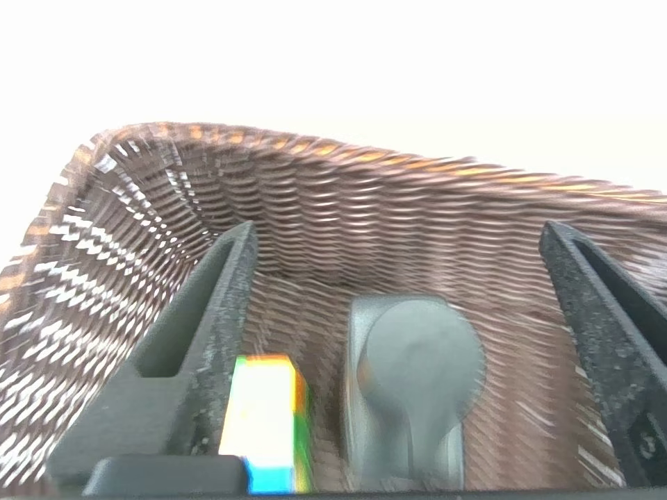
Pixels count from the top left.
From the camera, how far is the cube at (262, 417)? The image puts the cube at (262, 417) at a depth of 194 mm.
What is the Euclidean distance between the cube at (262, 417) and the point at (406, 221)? In the real scene, the cube at (262, 417) and the point at (406, 221) are separated by 115 mm, point to point.
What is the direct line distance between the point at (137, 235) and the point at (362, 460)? Taking depth into account, the point at (137, 235) and the point at (362, 460) are 172 mm apart.
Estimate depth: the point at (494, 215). Along the camera's viewing axis, the point at (494, 215) is 211 mm out.
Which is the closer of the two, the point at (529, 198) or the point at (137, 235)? Of the point at (529, 198) and the point at (137, 235), the shallower in depth is the point at (529, 198).
